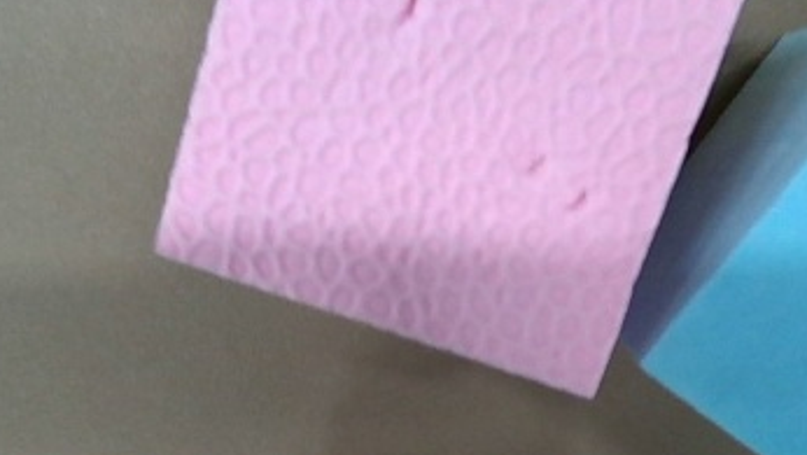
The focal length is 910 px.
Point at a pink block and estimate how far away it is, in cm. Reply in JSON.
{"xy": [469, 31], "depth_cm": 11.5}
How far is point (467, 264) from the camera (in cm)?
12.1
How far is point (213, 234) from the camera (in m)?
0.12
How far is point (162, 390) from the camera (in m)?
0.18
